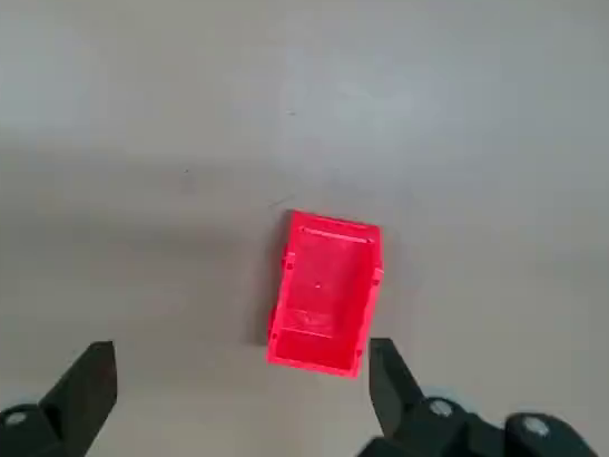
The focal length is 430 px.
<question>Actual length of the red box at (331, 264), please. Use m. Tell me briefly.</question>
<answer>Taking its longest dimension, the red box at (331, 264) measures about 0.189 meters.</answer>
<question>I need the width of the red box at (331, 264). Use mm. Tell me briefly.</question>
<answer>The width of the red box at (331, 264) is 112 millimeters.</answer>
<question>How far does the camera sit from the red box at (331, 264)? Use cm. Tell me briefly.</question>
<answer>The camera sees the red box at (331, 264) at a depth of 55.9 centimeters.</answer>
